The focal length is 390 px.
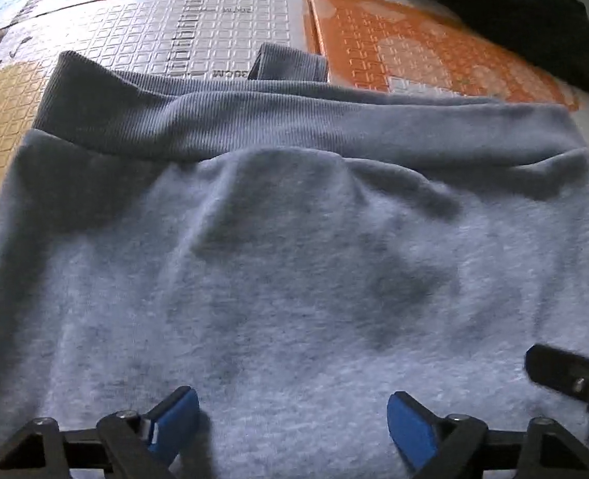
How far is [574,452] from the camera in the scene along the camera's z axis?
0.06 meters

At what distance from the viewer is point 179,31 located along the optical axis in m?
0.32

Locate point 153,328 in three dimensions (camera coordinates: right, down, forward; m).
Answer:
(-0.064, 0.039, 0.166)

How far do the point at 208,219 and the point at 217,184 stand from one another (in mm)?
22

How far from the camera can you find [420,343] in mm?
184

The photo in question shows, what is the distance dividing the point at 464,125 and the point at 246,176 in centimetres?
16.5

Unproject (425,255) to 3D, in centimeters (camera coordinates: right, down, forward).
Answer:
(7.0, 0.7, 20.4)

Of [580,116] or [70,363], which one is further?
[580,116]

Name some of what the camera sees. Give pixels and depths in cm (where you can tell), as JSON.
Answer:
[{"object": "small ribbed cuff", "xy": [291, 63], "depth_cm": 26.2}, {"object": "ribbed hem band", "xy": [241, 117]}, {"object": "grey sweatshirt", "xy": [294, 257], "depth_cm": 19.1}]

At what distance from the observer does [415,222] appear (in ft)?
0.70

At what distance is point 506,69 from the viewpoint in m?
0.39

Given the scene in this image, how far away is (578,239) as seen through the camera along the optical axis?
233 millimetres

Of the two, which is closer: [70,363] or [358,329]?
[70,363]

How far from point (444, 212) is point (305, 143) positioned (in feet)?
0.30

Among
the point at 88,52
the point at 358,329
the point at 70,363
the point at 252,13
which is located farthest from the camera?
the point at 252,13

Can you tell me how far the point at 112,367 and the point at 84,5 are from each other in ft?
1.37

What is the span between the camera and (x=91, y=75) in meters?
0.19

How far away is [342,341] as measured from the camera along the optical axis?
179mm
